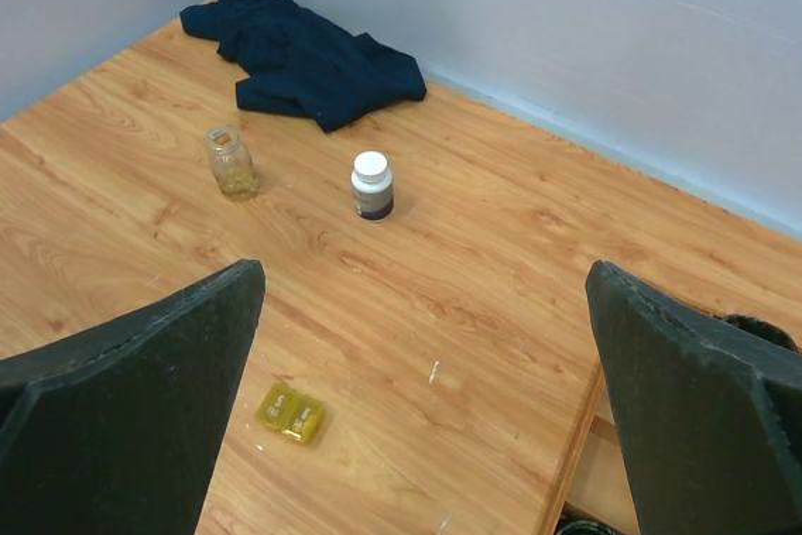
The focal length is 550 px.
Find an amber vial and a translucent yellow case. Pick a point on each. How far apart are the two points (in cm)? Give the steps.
Amber vial: pixel (228, 151), depth ≈ 66.3 cm
Translucent yellow case: pixel (287, 411), depth ≈ 53.2 cm
Gap in the image plane ≈ 28.7 cm
Depth gap = 66.3 − 53.2 = 13.1 cm
Total distance = √(gap in the image plane² + depth gap²) = √(28.7² + 13.1²) = 31.5 cm
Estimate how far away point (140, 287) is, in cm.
63.2
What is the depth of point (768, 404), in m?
0.067
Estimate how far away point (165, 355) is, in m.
0.100
